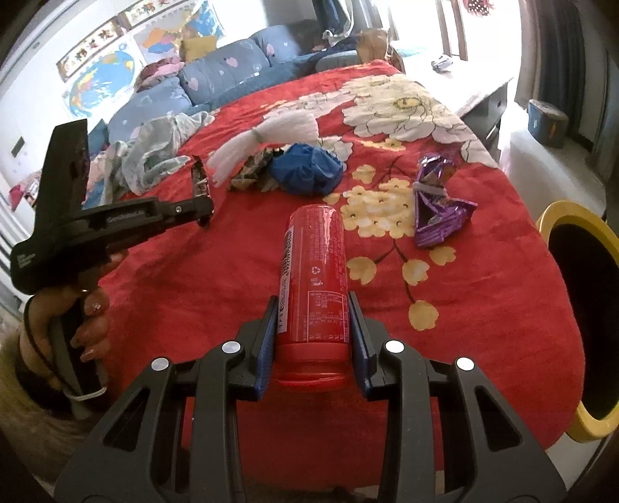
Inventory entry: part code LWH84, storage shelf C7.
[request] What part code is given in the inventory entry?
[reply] LWH84
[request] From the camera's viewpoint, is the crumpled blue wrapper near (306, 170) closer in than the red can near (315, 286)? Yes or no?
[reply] No.
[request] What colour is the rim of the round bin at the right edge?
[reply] Yellow
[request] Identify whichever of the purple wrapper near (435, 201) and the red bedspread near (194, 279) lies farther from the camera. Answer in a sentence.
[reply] Out of the purple wrapper near (435, 201) and the red bedspread near (194, 279), the one further from the camera is the red bedspread.
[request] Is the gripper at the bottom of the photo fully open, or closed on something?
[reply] Closed on something
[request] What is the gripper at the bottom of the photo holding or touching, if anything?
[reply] It is holding a red cylindrical container between its jaws.
